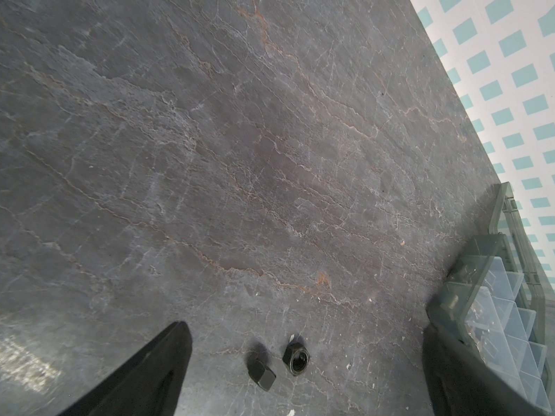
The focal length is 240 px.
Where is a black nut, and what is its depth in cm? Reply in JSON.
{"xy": [295, 358], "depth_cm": 21.3}
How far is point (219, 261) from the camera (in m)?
0.191
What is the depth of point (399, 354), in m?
0.293
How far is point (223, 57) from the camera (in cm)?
21.3
